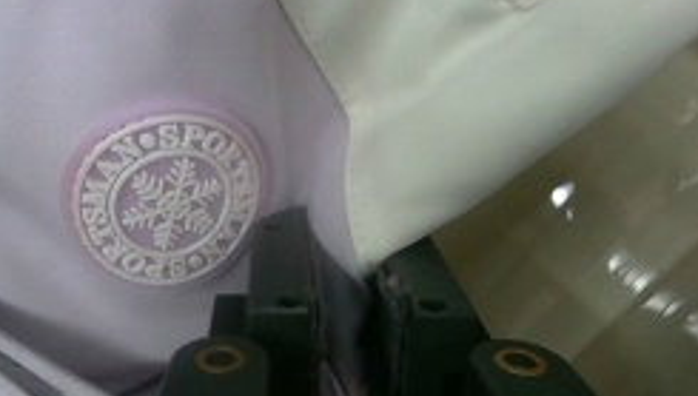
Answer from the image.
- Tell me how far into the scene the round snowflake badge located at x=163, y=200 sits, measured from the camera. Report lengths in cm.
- around 8cm
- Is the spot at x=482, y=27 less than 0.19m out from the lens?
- yes
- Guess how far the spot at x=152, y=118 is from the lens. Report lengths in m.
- around 0.08m
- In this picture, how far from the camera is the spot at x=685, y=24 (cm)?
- around 9cm
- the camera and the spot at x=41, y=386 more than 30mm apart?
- yes
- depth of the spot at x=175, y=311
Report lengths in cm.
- around 9cm
